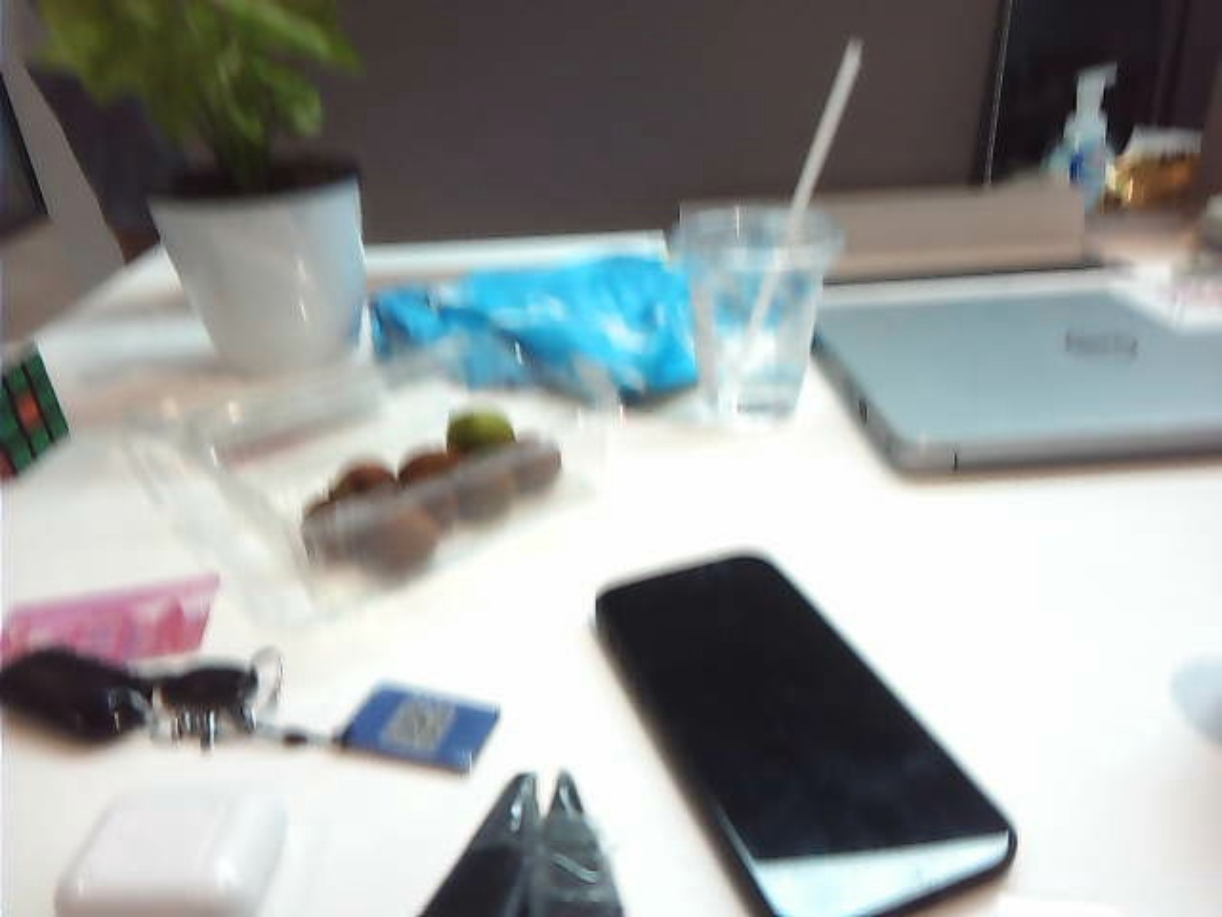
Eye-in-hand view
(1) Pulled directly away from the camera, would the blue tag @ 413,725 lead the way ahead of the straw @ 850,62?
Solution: no
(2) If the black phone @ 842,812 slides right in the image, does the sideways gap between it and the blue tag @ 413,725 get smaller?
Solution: no
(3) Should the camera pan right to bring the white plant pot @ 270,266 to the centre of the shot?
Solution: no
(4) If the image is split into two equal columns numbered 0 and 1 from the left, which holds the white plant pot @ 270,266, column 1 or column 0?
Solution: column 0
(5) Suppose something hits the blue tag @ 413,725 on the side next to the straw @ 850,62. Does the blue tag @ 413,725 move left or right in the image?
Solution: left
